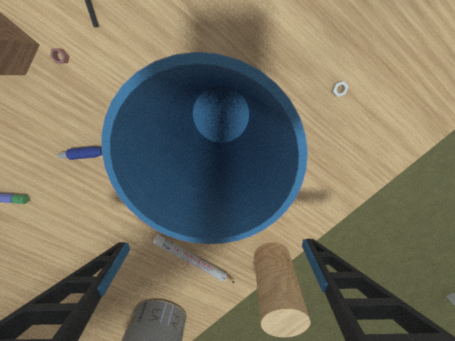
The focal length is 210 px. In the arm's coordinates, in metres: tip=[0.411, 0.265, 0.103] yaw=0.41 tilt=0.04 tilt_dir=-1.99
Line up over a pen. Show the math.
Pen: at (191, 258)
Going straight down, the gripper lands at: (220, 197)
Offset right in the image ≈ -0.038 m
Offset up in the image ≈ -0.092 m
Image right, in the arm's axes = (cos(yaw), sin(yaw)) = (cos(0.41), sin(0.41)) = (0.917, 0.399)
Image up, in the arm's axes = (-sin(yaw), cos(yaw)) = (-0.399, 0.917)
Move = offset right × image right + offset up × image up = -0.038 × (0.917, 0.399) + (-0.092) × (-0.399, 0.917) = (0.002, -0.100) m
Goal = tip + move = (0.411, 0.265) + (0.002, -0.100) = (0.413, 0.165) m
Distance to move = √(0.002² + (-0.100)²) = 0.100 m
Lined up before the move (within 0.02 m)? 0.100 ≥ 0.02, so no
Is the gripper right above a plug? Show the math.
Plug: at (81, 153)
Going straight down, the gripper lands at: (220, 197)
Offset right in the image ≈ -0.120 m
Offset up in the image ≈ 0.037 m
Image right, in the arm's axes = (cos(yaw), sin(yaw)) = (cos(0.41), sin(0.41)) = (0.917, 0.399)
Image up, in the arm's axes = (-sin(yaw), cos(yaw)) = (-0.399, 0.917)
Move = offset right × image right + offset up × image up = -0.120 × (0.917, 0.399) + 0.037 × (-0.399, 0.917) = (-0.125, -0.014) m
Goal = tip + move = (0.411, 0.265) + (-0.125, -0.014) = (0.286, 0.251) m
Distance to move = √((-0.125)² + (-0.014)²) = 0.126 m
Lined up (within 0.02 m)? 0.126 ≥ 0.02, so no
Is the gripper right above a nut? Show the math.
Nut: at (343, 90)
Going straight down, the gripper lands at: (220, 197)
Offset right in the image ≈ 0.096 m
Offset up in the image ≈ 0.080 m
Image right, in the arm's axes = (cos(yaw), sin(yaw)) = (cos(0.41), sin(0.41)) = (0.917, 0.399)
Image up, in the arm's axes = (-sin(yaw), cos(yaw)) = (-0.399, 0.917)
Move = offset right × image right + offset up × image up = 0.096 × (0.917, 0.399) + 0.080 × (-0.399, 0.917) = (0.056, 0.112) m
Goal = tip + move = (0.411, 0.265) + (0.056, 0.112) = (0.467, 0.377) m
Distance to move = √(0.056² + 0.112²) = 0.125 m
Lined up (within 0.02 m)? 0.125 ≥ 0.02, so no
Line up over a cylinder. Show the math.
Cylinder: at (279, 292)
Going straight down, the gripper lands at: (220, 197)
Offset right in the image ≈ 0.050 m
Offset up in the image ≈ -0.076 m
Image right, in the arm's axes = (cos(yaw), sin(yaw)) = (cos(0.41), sin(0.41)) = (0.917, 0.399)
Image up, in the arm's axes = (-sin(yaw), cos(yaw)) = (-0.399, 0.917)
Move = offset right × image right + offset up × image up = 0.050 × (0.917, 0.399) + (-0.076) × (-0.399, 0.917) = (0.076, -0.050) m
Goal = tip + move = (0.411, 0.265) + (0.076, -0.050) = (0.487, 0.215) m
Distance to move = √(0.076² + (-0.050)²) = 0.091 m
Lined up before the move (within 0.02 m)? 0.091 ≥ 0.02, so no
